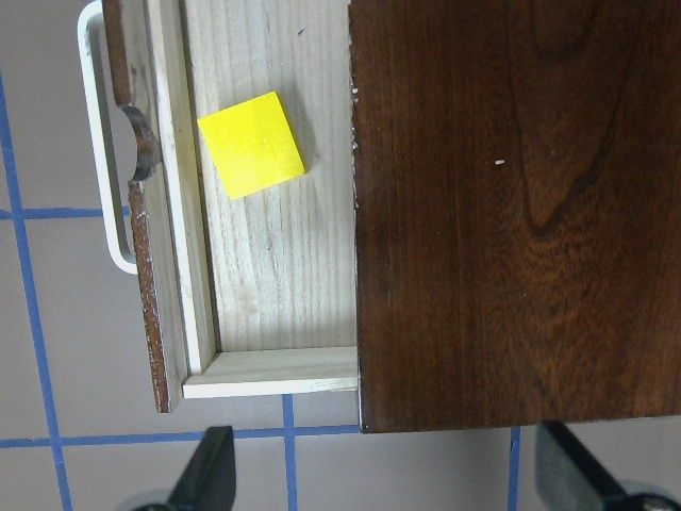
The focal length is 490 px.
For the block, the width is 50 mm.
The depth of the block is 287 mm.
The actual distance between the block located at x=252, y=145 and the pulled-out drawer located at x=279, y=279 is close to 106 mm.
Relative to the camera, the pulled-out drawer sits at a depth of 355 mm.
